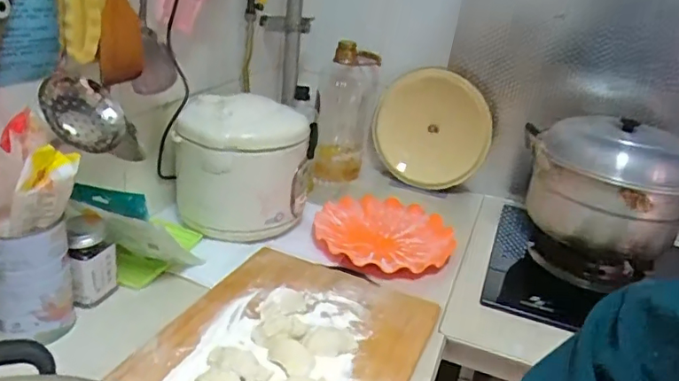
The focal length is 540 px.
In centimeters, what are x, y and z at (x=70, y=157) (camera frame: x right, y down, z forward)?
(-32.0, -4.0, 64.7)

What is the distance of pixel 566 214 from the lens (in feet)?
2.809

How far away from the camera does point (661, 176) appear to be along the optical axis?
82.0 cm

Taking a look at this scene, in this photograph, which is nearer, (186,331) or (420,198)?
(186,331)

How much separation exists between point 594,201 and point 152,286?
2.260 ft

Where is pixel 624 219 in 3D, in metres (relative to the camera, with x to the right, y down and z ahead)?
(0.442, 0.045, 0.841)

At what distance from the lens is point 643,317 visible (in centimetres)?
29.5

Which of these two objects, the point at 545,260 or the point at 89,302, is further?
the point at 545,260

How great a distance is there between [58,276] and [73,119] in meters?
0.200

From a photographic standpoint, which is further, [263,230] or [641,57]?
[641,57]

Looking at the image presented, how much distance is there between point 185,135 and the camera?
899 millimetres

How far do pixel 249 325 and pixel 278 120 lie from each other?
40.5 cm

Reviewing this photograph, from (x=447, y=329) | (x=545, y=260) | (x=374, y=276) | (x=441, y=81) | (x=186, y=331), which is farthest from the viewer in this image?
(x=441, y=81)

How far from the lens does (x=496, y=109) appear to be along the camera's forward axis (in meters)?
1.342

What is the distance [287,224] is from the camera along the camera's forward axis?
991mm

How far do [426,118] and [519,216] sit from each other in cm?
31.0

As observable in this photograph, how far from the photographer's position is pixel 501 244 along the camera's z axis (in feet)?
4.106

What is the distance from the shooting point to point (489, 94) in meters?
1.282

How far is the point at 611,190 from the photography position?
822 mm

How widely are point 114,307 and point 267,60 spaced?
0.724m

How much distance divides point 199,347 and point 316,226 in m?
0.379

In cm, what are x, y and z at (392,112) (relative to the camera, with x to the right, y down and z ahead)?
(12.1, -18.0, 124.3)

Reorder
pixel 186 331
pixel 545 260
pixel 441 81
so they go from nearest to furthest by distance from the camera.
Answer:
pixel 186 331 < pixel 545 260 < pixel 441 81
